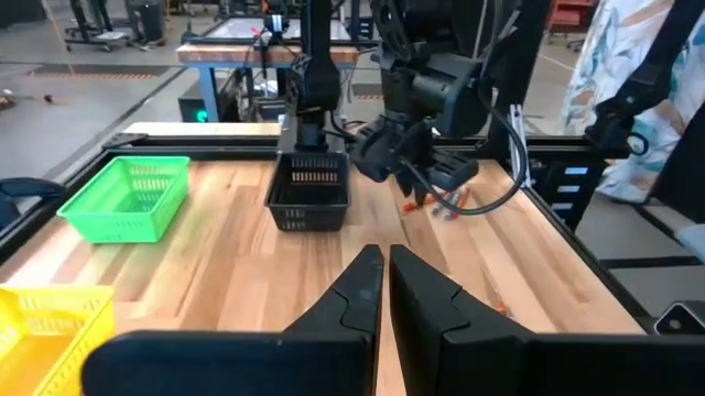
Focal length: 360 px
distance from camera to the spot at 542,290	42.0 centimetres
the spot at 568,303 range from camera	40.5 centimetres
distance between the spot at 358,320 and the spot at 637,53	268.0 centimetres
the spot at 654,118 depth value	196.6 centimetres
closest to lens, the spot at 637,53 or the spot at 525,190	the spot at 525,190
